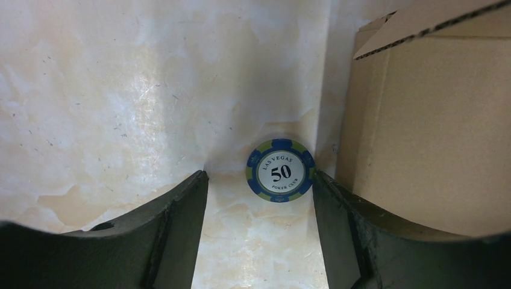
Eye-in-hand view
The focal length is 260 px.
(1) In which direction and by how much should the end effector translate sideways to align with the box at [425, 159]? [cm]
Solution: 9.4 right
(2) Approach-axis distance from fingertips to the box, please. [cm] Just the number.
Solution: 0.7
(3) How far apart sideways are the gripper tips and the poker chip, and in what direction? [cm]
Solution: 1.2 right
